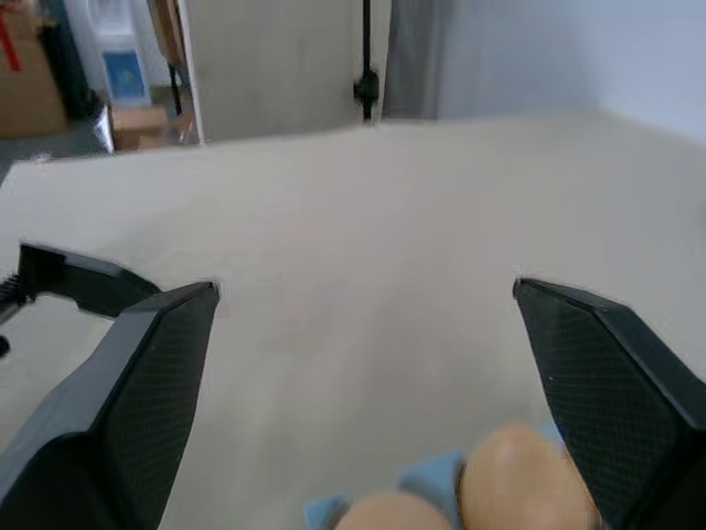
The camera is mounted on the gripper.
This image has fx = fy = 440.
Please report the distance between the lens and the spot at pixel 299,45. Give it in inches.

35.4 inches.

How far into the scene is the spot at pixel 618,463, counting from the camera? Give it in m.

0.067 metres.

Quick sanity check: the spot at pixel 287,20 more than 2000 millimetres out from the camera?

No.

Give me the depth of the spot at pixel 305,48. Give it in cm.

90.8 centimetres.

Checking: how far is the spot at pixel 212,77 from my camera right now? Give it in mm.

864 millimetres.

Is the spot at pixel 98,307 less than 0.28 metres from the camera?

Yes.

